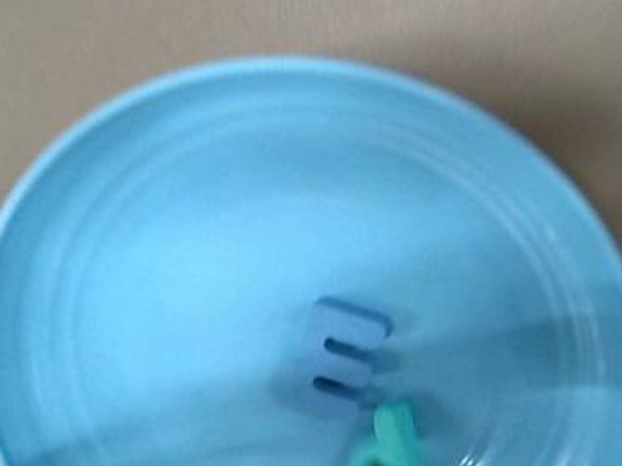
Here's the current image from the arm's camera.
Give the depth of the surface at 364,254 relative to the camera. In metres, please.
Looks like 0.195 metres.

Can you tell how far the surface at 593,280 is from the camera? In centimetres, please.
Its depth is about 17.1 centimetres.

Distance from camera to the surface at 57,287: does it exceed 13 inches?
Nope.

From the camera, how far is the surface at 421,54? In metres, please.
I'd estimate 0.183 metres.

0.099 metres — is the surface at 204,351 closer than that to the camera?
Nope.

